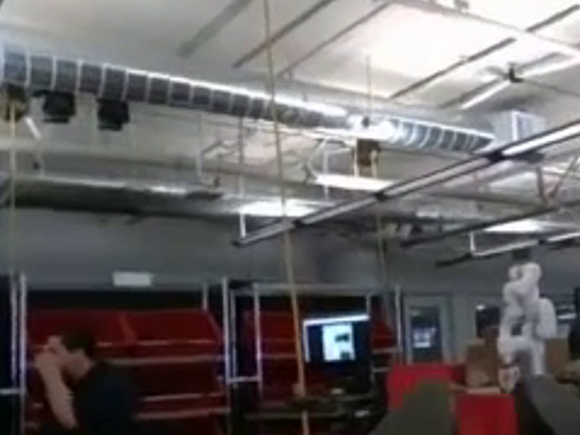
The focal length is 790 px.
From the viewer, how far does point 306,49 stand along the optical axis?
387.2 centimetres

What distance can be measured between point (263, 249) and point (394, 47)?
5.448 ft

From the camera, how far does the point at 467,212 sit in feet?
16.524

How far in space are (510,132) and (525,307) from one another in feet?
4.518

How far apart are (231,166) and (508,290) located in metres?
1.760

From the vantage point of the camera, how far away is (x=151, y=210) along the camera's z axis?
4.904 m

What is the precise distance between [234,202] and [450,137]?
137.7cm

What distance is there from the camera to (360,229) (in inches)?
201.97

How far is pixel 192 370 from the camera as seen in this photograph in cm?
415.0

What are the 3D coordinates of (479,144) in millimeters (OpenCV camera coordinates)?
(1140, -435, 4648)

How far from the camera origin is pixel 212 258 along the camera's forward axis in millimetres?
4887

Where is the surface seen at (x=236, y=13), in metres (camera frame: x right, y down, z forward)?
(-0.214, -0.874, 3.539)

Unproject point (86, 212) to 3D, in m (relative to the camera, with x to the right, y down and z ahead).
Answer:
(-1.158, -0.017, 4.795)

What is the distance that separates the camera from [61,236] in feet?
15.332

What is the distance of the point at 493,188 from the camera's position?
5.041 m

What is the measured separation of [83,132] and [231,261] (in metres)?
1.153

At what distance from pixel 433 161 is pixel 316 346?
1.490 m

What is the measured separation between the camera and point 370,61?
402.1cm
